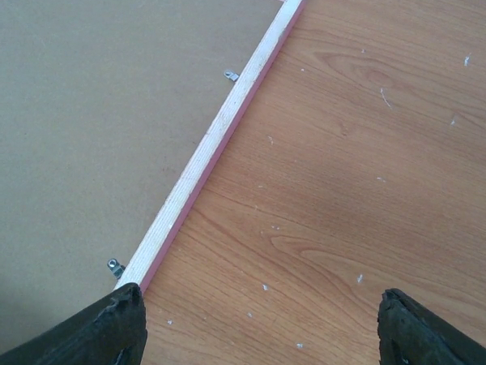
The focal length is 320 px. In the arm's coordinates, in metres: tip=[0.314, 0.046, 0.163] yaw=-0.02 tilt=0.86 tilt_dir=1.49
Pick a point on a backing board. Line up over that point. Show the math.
Backing board: at (97, 119)
Where the gripper would land: (251, 308)
Offset right in the image ≈ -0.140 m
Offset up in the image ≈ 0.159 m
Image right, in the arm's axes = (cos(yaw), sin(yaw)) = (cos(-0.02), sin(-0.02)) = (1.000, -0.020)
Image up, in the arm's axes = (-sin(yaw), cos(yaw)) = (0.020, 1.000)
Move = offset right × image right + offset up × image up = -0.140 × (1.000, -0.020) + 0.159 × (0.020, 1.000) = (-0.137, 0.162) m
Target = tip + move = (0.314, 0.046) + (-0.137, 0.162) = (0.177, 0.208) m
Distance to move = √((-0.137)² + 0.162²) = 0.212 m
Lined up before moving (within 0.02 m)? 0.212 ≥ 0.02, so no
